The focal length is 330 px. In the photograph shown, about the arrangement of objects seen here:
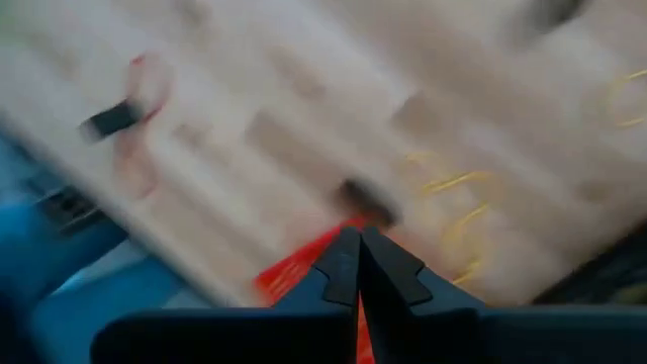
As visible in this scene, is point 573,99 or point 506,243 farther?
point 506,243

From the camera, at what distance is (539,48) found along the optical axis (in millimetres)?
235

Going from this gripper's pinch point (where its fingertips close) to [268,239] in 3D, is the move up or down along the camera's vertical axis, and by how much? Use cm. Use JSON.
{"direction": "down", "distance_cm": 4.1}

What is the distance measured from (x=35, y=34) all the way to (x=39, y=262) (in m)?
0.241

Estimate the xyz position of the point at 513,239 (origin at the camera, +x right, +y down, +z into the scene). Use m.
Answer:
(0.158, 0.049, 0.280)

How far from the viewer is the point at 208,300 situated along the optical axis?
39.5cm

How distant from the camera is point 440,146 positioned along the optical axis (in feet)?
0.896

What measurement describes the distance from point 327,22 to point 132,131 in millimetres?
236

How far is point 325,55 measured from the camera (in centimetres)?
27.4

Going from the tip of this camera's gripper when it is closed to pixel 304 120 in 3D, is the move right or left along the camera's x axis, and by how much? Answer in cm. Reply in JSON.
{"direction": "left", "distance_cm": 3.3}

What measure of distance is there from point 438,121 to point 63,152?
0.418 metres

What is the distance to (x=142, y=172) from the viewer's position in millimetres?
361

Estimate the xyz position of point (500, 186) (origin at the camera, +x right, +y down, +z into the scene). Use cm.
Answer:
(14.2, 0.3, 27.0)

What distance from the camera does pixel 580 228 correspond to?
0.264 m

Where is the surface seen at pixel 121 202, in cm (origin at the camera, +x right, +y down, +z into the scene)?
(-24.4, 2.4, 38.2)

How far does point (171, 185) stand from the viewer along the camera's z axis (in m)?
0.357

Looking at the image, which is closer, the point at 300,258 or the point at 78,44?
the point at 300,258

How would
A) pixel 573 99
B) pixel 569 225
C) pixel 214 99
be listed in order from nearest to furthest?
1. pixel 573 99
2. pixel 569 225
3. pixel 214 99

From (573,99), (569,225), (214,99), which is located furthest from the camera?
(214,99)

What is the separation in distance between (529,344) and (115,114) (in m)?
0.380

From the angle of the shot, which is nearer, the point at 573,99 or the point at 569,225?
the point at 573,99

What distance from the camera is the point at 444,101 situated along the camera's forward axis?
10.31 inches

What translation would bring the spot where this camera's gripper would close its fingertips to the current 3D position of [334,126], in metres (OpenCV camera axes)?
(-0.006, -0.068, 0.182)

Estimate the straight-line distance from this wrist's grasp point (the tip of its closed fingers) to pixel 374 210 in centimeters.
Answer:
19.7

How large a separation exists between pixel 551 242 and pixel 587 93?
12.1 cm

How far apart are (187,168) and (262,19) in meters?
0.168

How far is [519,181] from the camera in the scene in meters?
0.266
